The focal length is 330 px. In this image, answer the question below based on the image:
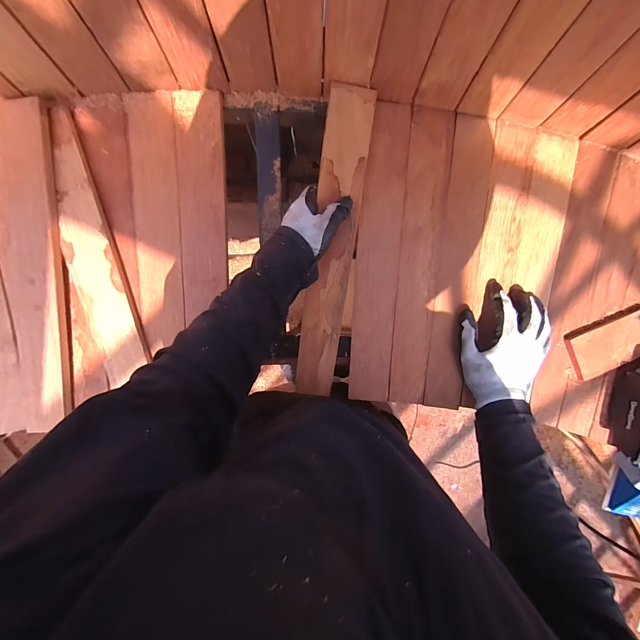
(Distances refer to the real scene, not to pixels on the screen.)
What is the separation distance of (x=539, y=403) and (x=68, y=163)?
0.725m

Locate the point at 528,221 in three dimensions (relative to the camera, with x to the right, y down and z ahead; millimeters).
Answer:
(305, -143, 462)

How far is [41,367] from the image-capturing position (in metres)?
0.441

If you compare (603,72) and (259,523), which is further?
(603,72)

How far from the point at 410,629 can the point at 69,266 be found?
52.1 centimetres

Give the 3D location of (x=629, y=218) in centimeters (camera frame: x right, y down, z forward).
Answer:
(46.0, -15.1, 46.2)

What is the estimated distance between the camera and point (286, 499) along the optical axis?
0.705 feet

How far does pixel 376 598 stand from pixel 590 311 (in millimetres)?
490

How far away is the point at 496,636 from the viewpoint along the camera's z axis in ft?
0.554

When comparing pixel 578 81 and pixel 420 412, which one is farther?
pixel 420 412

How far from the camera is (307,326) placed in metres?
0.455

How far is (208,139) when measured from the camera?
1.516 ft

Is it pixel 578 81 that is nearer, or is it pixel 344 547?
pixel 344 547

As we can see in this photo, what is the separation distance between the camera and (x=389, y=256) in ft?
1.508

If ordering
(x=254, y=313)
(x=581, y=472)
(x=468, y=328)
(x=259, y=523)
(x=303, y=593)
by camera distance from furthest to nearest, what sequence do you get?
(x=581, y=472) > (x=468, y=328) > (x=254, y=313) > (x=259, y=523) > (x=303, y=593)

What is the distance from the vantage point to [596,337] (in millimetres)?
445

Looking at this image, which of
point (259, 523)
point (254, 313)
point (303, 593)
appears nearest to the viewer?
point (303, 593)

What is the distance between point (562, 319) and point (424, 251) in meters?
0.226

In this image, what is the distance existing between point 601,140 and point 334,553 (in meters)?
0.626

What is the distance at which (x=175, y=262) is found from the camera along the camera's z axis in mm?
461

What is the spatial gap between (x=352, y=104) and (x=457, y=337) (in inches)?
13.85

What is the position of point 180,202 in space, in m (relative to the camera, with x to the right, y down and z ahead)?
(-0.191, -0.163, 0.464)

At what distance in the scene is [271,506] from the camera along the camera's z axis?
20.4cm
